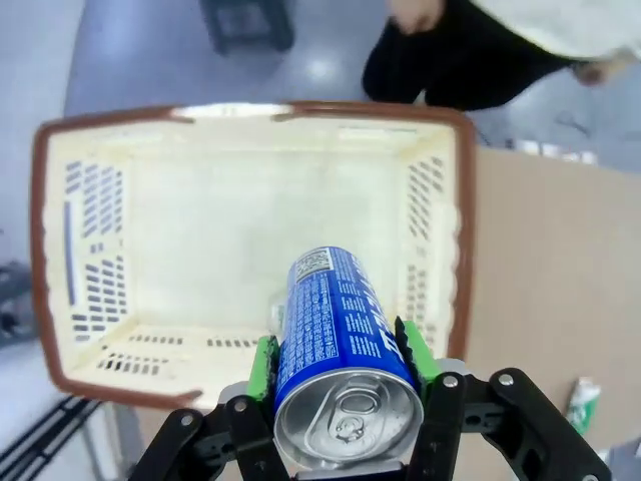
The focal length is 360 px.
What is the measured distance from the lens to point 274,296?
0.473m

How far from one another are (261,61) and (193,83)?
0.269 meters

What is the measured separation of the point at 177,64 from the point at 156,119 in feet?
3.922

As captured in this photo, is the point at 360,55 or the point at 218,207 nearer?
the point at 218,207

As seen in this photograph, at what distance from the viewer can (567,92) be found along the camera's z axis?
50.92 inches

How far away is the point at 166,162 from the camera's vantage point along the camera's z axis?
1.464 feet

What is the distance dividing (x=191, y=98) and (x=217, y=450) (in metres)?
1.357

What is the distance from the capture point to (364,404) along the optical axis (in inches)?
3.99

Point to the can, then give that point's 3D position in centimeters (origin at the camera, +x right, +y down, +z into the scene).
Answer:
[338,326], at (0.6, 2.7, 12.4)

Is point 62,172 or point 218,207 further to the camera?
point 218,207

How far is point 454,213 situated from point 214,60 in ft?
4.107

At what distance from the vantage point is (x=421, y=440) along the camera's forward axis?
0.079m

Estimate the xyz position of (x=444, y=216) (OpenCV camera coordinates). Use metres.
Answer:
(0.106, -0.026, 0.302)

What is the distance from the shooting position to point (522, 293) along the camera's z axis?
0.490m

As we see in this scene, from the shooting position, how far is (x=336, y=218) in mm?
466

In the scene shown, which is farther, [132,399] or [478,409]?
[132,399]

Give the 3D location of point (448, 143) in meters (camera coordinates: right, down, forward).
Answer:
(0.107, -0.087, 0.287)

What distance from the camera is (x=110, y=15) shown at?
1168 millimetres
